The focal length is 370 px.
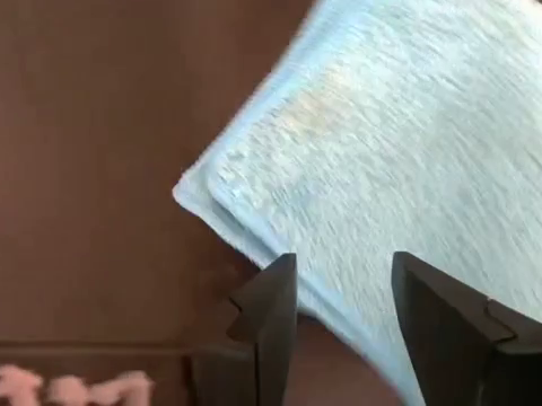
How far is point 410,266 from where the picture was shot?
9.0 cm

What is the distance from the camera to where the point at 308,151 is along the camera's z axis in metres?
0.145

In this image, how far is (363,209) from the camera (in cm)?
14.2

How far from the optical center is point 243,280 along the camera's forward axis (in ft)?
0.508

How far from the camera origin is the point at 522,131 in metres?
0.138

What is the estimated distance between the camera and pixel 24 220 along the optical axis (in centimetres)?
16.4

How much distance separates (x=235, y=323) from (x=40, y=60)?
163mm

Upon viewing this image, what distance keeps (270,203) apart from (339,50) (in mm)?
69

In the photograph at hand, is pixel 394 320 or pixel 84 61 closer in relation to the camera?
pixel 394 320

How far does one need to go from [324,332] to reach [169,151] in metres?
0.101

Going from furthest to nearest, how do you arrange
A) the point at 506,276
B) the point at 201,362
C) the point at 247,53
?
the point at 247,53, the point at 506,276, the point at 201,362

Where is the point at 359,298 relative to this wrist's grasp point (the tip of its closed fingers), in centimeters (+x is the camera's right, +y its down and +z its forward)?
(1.3, 1.8, 3.4)

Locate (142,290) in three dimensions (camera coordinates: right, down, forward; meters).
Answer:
(-0.053, 0.037, 0.158)

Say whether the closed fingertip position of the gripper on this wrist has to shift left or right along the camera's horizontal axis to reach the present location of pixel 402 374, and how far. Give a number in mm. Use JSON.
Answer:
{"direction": "right", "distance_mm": 30}

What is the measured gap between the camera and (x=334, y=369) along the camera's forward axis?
15.0cm

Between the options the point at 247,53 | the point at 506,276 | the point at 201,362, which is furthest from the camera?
the point at 247,53

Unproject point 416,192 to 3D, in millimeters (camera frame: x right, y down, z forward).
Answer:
(58, -4, 140)

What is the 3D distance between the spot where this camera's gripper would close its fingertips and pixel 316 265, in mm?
35

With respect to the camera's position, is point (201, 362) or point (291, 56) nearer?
point (201, 362)

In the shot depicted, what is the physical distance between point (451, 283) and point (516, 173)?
88mm

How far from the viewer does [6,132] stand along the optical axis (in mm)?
168

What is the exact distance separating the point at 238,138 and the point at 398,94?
6.6 centimetres

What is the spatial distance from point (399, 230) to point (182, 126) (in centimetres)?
10.1

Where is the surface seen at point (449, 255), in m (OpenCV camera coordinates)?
(0.071, 0.021, 0.138)

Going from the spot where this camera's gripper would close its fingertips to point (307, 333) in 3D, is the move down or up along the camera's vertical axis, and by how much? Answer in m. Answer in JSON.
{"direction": "down", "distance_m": 0.035}

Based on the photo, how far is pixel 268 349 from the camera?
0.067m
